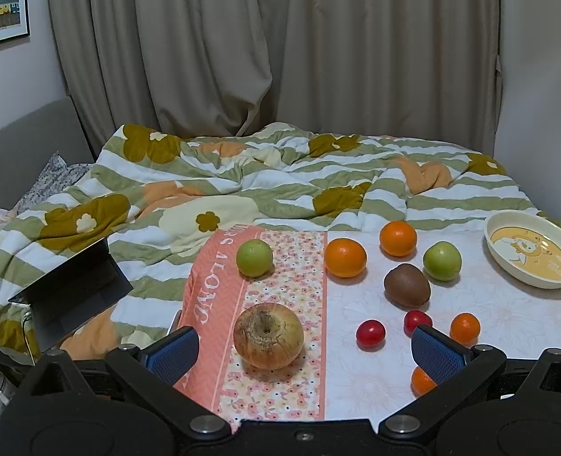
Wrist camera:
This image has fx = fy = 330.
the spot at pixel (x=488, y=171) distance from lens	1.10 m.
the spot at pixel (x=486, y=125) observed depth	1.33 m.
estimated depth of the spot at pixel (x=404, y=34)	1.26 m.
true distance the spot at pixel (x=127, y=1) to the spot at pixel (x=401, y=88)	1.37 m.
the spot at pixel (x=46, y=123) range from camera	1.20 m.
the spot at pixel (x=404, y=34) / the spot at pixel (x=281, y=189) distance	0.98 m.
